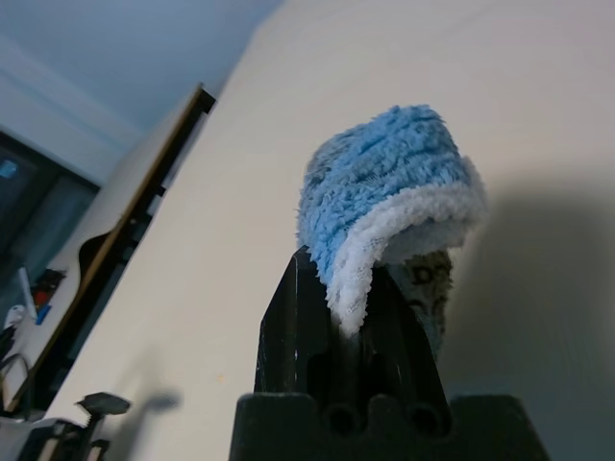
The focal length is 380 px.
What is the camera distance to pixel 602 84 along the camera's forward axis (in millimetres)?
223

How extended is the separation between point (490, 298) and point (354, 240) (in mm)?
151

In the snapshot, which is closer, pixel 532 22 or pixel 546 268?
pixel 546 268

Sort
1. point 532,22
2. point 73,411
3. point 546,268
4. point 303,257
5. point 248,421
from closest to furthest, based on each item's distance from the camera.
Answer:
point 248,421, point 303,257, point 546,268, point 532,22, point 73,411

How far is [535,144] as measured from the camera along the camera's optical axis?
236mm

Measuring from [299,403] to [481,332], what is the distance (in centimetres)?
17.1

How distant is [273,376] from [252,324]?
29.7 cm

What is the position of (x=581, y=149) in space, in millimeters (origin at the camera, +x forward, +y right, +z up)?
(212, 160, 46)

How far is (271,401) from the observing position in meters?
0.06

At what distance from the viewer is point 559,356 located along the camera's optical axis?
17.0 centimetres

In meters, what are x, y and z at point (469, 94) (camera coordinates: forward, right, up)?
(0.304, 0.137, 0.110)

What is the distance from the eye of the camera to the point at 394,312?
91 mm

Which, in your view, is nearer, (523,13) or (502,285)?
(502,285)

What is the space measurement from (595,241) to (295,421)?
191 millimetres

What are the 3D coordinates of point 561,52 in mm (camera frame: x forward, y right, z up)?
(257, 180, 123)

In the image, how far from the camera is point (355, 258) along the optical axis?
0.09 meters

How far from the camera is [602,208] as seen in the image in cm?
18.8

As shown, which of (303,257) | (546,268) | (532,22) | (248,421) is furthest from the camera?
(532,22)

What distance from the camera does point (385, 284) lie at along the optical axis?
0.10 metres

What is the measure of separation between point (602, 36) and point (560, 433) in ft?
0.79

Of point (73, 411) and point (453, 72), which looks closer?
point (453, 72)

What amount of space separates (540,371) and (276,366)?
0.15 m

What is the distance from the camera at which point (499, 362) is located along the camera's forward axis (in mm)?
188
